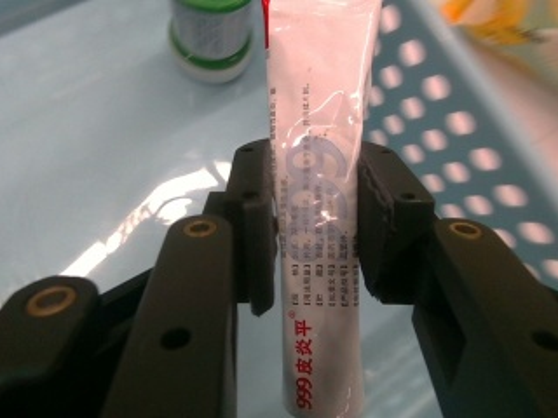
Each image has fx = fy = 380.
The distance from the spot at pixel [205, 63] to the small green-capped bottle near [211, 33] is 0.021 m.
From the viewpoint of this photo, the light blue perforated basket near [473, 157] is 0.132 m away.
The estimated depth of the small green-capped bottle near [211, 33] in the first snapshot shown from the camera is 0.156 m.
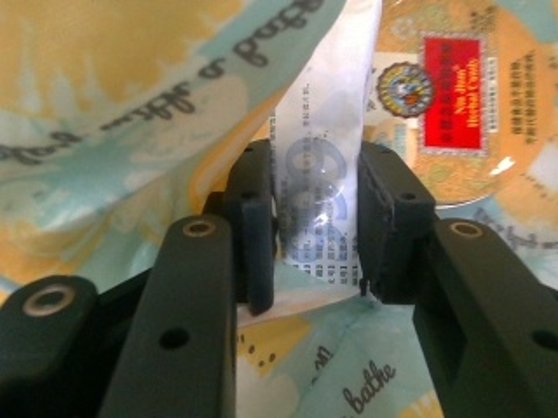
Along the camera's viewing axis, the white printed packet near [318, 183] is 0.089 m out.
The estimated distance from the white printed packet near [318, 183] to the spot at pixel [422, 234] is 0.026 m.
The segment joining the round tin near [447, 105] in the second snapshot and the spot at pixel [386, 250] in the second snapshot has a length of 0.067 m.
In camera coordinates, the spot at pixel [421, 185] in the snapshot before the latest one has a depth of 0.082 m.
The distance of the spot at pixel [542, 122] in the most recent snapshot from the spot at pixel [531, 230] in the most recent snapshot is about 0.040 m.
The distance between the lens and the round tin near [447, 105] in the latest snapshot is 0.117 m.
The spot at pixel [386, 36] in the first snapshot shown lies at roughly 0.138 m from the camera.
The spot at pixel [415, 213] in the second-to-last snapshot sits 0.077 m from the camera.
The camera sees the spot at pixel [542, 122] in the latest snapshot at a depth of 0.116 m.
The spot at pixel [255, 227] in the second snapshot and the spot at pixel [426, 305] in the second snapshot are 0.037 m apart.
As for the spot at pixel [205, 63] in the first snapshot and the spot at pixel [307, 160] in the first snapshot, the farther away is the spot at pixel [205, 63] in the first snapshot.
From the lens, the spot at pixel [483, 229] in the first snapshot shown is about 0.078 m away.
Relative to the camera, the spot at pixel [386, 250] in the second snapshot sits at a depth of 0.075 m.
